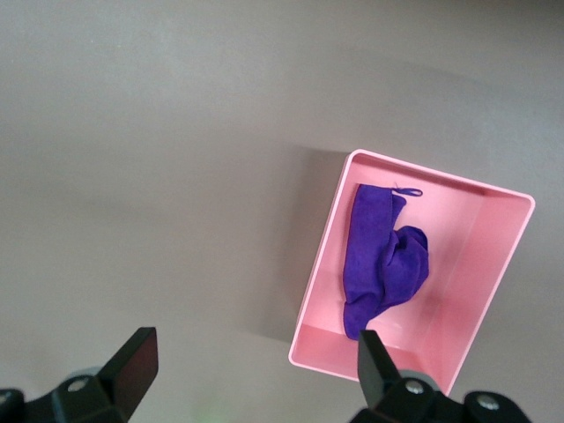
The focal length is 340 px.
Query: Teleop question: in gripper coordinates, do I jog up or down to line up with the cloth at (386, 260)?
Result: In gripper coordinates, pointing straight at the cloth at (386, 260) requires the gripper to move down.
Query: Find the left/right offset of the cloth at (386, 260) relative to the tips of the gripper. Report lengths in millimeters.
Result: The left/right displacement of the cloth at (386, 260) relative to the tool tip is 167 mm right.
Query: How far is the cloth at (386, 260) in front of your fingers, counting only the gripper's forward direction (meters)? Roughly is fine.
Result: Projected onto the approach axis, the distance from the fingertips to the cloth at (386, 260) comes to 0.34 m.
